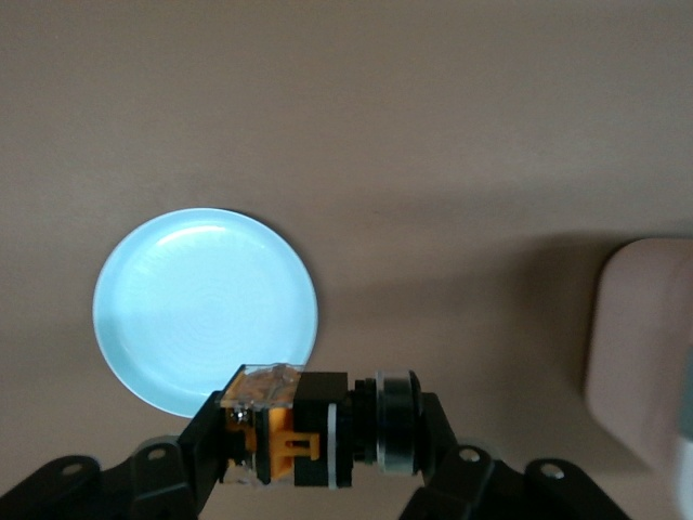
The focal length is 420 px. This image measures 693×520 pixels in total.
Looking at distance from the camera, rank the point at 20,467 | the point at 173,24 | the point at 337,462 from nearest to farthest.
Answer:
1. the point at 337,462
2. the point at 173,24
3. the point at 20,467

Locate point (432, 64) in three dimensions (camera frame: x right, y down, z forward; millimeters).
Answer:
(73, -176, 368)

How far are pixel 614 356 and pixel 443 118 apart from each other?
0.876 ft

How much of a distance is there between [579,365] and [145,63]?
49.1cm

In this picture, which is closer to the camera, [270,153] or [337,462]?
[337,462]

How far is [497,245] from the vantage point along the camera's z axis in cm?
39.8

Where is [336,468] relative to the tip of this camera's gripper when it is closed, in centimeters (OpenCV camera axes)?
(0.6, 0.2, -3.3)

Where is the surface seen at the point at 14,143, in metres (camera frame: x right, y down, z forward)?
(-0.270, -0.098, 0.335)

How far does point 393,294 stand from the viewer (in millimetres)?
392

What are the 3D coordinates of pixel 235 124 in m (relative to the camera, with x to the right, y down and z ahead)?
(-0.097, -0.119, 0.354)

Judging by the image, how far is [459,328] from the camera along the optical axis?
40.5 cm

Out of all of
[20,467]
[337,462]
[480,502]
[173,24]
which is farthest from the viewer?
[20,467]

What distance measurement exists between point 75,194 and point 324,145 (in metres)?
0.212

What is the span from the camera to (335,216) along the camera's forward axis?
376 millimetres

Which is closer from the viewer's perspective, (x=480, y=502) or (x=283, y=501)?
(x=480, y=502)

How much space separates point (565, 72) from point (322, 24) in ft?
0.741

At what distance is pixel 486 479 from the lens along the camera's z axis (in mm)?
102

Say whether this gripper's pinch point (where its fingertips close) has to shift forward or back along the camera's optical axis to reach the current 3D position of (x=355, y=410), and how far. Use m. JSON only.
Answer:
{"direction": "back", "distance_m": 0.029}

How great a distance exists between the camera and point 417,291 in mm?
395

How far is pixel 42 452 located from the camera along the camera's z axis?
37.1 cm

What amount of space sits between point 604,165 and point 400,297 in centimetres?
23.5

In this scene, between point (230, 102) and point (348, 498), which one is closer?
point (230, 102)

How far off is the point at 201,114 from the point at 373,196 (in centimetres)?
16.1

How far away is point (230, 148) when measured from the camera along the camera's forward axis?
0.357 meters

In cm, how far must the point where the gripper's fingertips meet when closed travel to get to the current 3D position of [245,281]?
22.5

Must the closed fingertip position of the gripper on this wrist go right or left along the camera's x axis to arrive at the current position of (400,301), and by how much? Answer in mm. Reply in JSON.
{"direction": "right", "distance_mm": 57}

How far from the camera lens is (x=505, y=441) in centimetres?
42.8
